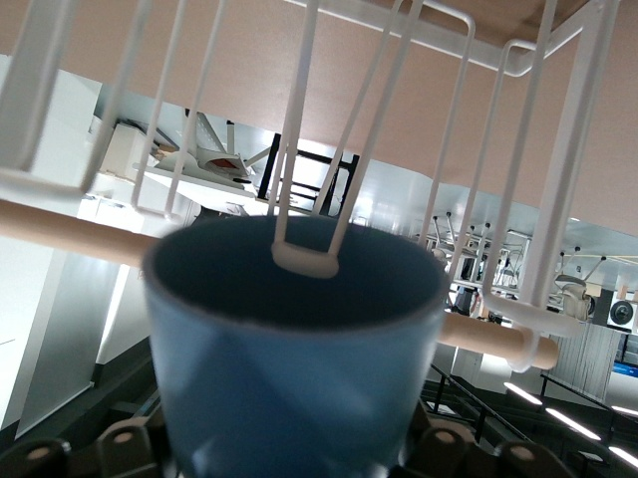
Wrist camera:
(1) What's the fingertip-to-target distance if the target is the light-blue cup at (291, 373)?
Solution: about 0.061 m
